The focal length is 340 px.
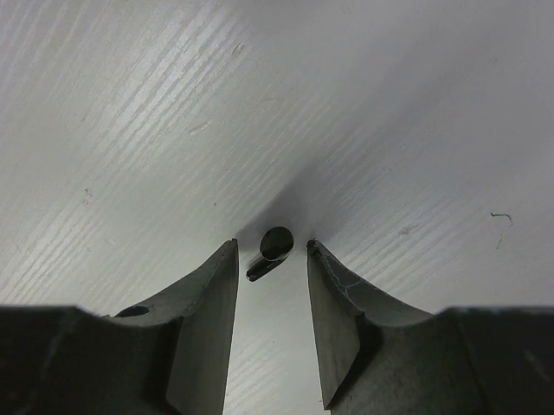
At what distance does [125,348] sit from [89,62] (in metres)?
0.12

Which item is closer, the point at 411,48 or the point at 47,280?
the point at 411,48

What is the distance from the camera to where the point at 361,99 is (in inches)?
4.90

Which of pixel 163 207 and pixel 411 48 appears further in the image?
pixel 163 207

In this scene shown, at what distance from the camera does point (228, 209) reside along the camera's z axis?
147 millimetres

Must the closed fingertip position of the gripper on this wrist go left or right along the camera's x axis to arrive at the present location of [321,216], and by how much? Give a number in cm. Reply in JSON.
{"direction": "right", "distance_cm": 2.1}

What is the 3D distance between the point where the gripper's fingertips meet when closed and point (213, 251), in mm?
28

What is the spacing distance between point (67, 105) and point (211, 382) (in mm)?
119

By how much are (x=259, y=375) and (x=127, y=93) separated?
0.512ft

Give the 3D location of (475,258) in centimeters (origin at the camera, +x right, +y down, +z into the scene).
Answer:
(8.7, 2.2, 14.7)

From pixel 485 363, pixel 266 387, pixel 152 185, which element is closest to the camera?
pixel 485 363

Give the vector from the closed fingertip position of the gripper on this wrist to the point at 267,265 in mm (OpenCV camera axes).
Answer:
(-2, 9, 3)

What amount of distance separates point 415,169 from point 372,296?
0.223 feet

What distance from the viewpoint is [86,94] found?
0.13 m

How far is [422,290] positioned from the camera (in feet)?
0.51

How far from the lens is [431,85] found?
0.12m

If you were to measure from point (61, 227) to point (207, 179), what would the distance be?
76 mm

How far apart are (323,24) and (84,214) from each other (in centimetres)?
12.9

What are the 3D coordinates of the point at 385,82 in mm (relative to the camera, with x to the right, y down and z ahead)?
(39, -46, 121)

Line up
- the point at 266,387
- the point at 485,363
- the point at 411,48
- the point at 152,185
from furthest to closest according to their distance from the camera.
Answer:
the point at 266,387 → the point at 152,185 → the point at 411,48 → the point at 485,363

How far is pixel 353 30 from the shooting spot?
0.379 feet

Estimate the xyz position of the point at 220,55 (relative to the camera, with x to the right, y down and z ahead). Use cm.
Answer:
(-2.1, -5.6, 12.2)

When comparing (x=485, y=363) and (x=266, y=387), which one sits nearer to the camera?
(x=485, y=363)

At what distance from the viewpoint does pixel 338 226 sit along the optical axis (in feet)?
0.48

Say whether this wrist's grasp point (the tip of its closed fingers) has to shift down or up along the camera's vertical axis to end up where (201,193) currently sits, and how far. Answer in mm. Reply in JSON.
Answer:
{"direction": "up", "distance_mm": 23}

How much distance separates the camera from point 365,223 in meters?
0.14

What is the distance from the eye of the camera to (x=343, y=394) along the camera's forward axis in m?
0.08
